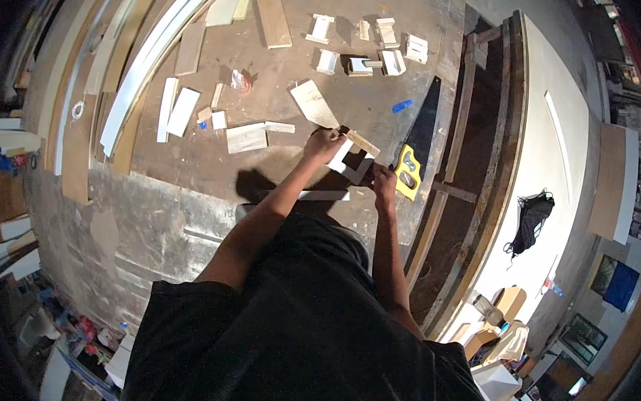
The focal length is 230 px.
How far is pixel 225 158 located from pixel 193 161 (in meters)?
0.102

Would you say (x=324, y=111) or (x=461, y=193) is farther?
(x=461, y=193)

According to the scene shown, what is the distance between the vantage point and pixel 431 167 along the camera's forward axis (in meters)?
0.645

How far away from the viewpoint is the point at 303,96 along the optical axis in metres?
0.560

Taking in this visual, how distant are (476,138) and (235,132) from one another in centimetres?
170.7

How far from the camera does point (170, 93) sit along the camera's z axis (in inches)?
19.32

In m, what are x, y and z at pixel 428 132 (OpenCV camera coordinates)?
(0.323, -0.204, 0.616)

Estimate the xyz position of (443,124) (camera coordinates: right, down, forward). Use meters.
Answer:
(0.383, -0.236, 0.617)

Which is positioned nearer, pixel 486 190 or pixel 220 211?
pixel 486 190

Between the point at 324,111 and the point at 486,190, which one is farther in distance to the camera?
the point at 486,190

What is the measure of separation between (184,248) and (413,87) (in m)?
1.521

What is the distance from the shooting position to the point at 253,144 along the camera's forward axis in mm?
568

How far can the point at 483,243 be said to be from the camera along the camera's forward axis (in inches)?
32.31

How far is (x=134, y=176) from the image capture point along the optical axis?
1.040m

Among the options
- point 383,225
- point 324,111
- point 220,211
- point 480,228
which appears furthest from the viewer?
point 220,211

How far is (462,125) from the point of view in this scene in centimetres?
113.7

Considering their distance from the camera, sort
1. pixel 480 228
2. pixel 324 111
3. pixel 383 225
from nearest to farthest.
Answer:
pixel 383 225 → pixel 324 111 → pixel 480 228

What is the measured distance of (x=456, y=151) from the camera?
1.190m

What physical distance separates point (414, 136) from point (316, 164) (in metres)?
0.333

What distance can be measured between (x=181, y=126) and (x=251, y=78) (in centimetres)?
23.3

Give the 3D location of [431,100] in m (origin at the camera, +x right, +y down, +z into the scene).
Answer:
(0.340, -0.308, 0.600)

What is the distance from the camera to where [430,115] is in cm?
60.8

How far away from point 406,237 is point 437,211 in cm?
71.0
